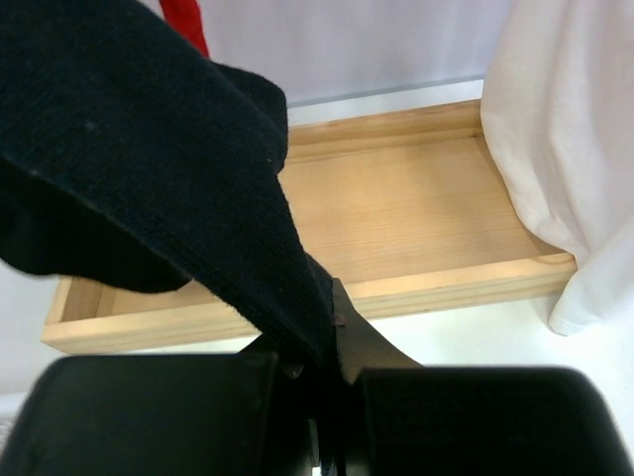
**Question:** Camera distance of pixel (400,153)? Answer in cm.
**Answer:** 48.5 cm

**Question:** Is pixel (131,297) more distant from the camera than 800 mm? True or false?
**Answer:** false

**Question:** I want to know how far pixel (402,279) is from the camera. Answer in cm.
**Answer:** 33.7 cm

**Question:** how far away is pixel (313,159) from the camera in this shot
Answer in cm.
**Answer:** 49.1 cm

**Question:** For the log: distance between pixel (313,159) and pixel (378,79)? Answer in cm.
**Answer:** 19.3 cm

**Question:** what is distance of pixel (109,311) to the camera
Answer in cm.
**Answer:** 40.1 cm

